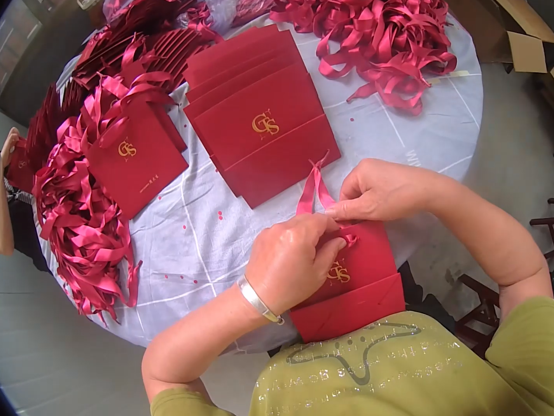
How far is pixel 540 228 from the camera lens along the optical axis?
932 millimetres

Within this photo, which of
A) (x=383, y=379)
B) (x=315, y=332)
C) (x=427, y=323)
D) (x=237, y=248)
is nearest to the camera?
(x=383, y=379)

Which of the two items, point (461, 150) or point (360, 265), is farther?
point (461, 150)

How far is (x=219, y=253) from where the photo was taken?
12.39 inches

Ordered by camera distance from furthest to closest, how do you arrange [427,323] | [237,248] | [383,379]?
1. [237,248]
2. [427,323]
3. [383,379]

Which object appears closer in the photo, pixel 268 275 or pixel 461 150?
pixel 268 275

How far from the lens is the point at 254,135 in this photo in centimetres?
27.2

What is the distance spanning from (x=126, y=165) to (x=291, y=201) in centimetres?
26.5

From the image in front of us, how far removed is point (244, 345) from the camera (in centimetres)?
29.1

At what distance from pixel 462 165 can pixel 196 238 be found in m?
0.41

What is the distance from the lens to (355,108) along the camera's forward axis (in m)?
0.32

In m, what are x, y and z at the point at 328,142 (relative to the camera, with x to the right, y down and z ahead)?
(0.064, -0.083, 0.289)

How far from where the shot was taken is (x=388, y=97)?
306 millimetres

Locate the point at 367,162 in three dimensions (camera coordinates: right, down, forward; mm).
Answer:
(95, -49, 238)

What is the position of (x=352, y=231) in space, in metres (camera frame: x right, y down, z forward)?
(0.082, 0.026, 0.253)

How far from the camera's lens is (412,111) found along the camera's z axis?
303 mm

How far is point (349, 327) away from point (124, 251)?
358 mm

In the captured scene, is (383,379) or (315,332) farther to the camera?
(315,332)

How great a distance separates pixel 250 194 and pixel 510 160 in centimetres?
191.2

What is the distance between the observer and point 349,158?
30.5 cm

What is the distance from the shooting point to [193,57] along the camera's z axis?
0.926 feet

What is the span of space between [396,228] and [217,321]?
0.744 ft

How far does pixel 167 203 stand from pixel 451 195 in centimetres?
36.8
